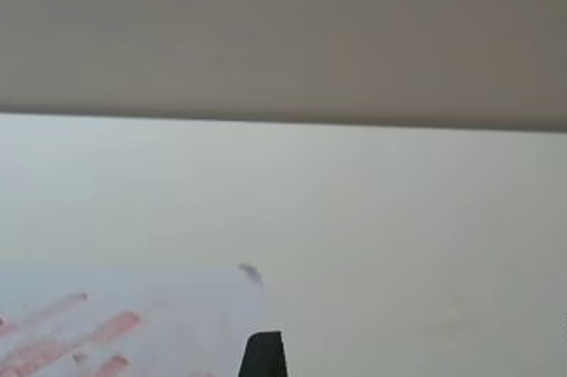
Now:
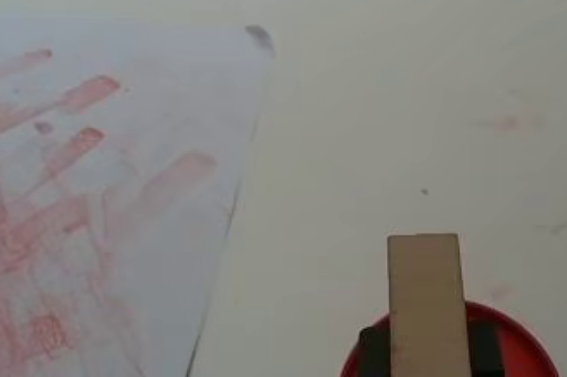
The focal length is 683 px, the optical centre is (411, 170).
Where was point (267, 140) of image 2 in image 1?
hidden
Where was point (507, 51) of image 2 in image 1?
[448, 268]
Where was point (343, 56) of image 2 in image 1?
[317, 282]
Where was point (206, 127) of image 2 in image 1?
[209, 348]
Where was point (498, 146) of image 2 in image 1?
[442, 348]
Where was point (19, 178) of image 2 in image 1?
out of view
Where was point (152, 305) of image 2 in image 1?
out of view
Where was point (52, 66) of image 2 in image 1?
[87, 306]
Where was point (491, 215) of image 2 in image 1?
out of view
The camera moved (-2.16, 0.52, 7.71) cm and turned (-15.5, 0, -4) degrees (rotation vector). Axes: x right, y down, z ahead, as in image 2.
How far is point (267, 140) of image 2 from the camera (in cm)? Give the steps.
Same point in image 1: hidden, so can't triangulate
Depth by eye ≈ 25.9 cm
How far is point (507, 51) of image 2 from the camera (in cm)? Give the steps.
Same point in image 1: (448, 268)
Lens distortion: small
Corrected for the turn = (448, 268) rotated by (15.5, 0, 4) degrees = (447, 85)
Disparity in x = 447 − 507 = -60 px
Pixels from centre = 447 − 411 = 36 px
Depth = (focal length × move right − pixels from centre × move ahead) / disparity = (683 × (-2.16) − 36 × 7.71) / (-60) = (-1475.28 − 277.56) / (-60) = -1752.84 / (-60) = 29.2 cm
